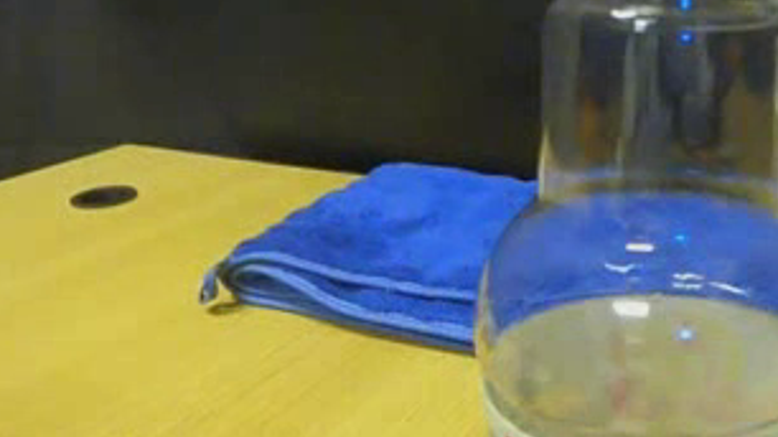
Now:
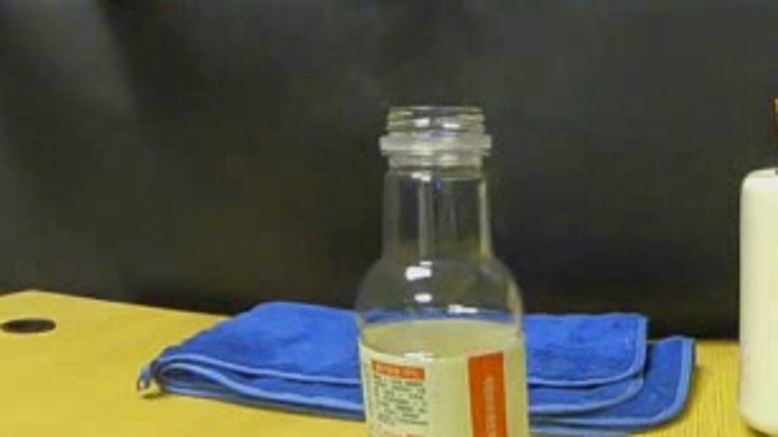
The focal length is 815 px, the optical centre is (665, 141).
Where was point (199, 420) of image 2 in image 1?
[282, 343]
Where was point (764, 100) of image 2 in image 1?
out of view
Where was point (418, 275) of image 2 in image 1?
[591, 219]
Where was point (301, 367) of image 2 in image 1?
[418, 272]
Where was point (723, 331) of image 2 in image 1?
out of view
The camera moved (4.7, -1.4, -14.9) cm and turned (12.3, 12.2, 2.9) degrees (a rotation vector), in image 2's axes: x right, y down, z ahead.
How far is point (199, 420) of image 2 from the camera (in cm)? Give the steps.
Match in image 1: (282, 343)
Lens distortion: too large to triangulate
Depth: about 38.3 cm
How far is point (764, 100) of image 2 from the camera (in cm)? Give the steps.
Match in image 1: out of view, so can't triangulate
Depth: about 57.1 cm
